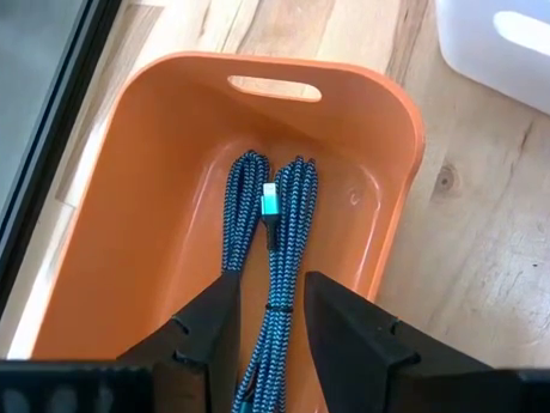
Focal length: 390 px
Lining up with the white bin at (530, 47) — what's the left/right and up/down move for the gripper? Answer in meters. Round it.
0.11 meters to the right, then 0.07 meters up.
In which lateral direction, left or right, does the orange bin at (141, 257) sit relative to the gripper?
Left.
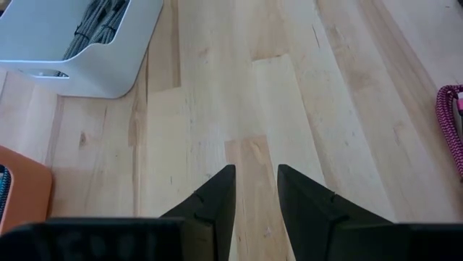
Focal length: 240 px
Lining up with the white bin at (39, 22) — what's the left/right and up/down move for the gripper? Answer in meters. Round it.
0.26 meters to the left, then 0.09 meters up.
